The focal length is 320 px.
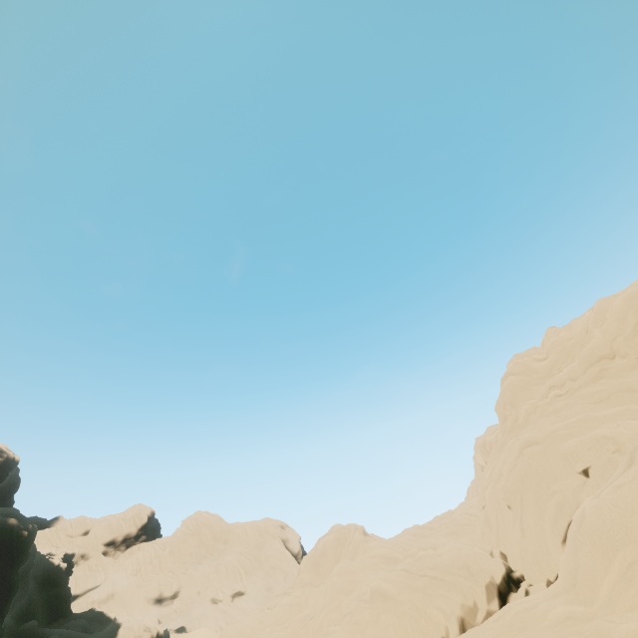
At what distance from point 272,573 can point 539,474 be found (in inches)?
2992

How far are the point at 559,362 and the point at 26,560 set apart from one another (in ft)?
198

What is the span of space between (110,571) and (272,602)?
7436cm

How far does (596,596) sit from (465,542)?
869 cm

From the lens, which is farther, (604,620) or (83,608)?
(83,608)

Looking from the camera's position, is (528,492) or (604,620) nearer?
(604,620)

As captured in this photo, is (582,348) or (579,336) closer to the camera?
(582,348)

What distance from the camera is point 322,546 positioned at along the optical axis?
29062mm

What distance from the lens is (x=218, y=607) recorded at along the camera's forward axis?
6625 cm

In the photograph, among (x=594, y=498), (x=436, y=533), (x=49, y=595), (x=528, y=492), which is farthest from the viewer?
(x=49, y=595)

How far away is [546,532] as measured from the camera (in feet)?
47.4

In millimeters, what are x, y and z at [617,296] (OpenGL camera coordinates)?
(21614, 1624, -23094)

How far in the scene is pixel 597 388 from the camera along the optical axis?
19422mm

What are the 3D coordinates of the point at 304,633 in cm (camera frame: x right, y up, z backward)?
(-96, -2095, -2125)

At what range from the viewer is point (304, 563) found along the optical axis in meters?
29.6

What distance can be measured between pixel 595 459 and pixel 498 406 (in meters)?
11.2

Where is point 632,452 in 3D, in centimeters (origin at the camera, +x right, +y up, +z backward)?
(996, -423, -1013)

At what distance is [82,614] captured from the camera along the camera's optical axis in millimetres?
48469

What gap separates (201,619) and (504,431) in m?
75.6

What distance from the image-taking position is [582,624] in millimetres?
8781

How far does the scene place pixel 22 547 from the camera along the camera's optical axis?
36688mm

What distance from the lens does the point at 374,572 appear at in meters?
20.2

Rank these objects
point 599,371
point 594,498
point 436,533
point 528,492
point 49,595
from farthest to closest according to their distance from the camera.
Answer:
point 49,595, point 436,533, point 599,371, point 528,492, point 594,498
